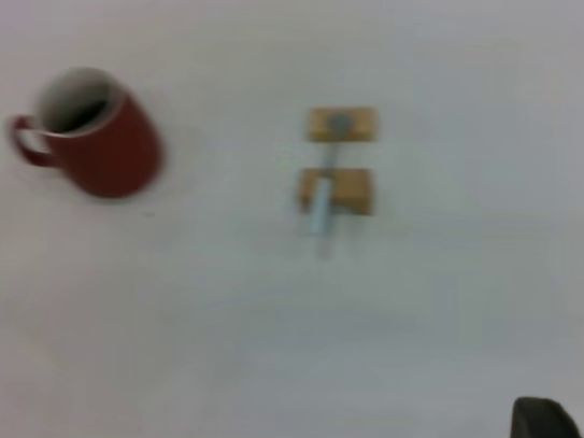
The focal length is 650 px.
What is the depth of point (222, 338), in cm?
52.5
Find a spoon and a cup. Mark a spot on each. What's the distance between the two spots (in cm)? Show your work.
Spoon: pixel (323, 206), depth ~ 53.3 cm
Cup: pixel (102, 145), depth ~ 54.6 cm
Offset in the image plane ~ 19.0 cm
Depth offset = 54.6 - 53.3 = 1.3 cm
Distance = sqrt(offset in the image plane**2 + depth offset**2) = sqrt(19.0**2 + 1.3**2) = 19.0 cm
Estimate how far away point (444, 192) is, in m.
0.569
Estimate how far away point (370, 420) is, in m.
0.478
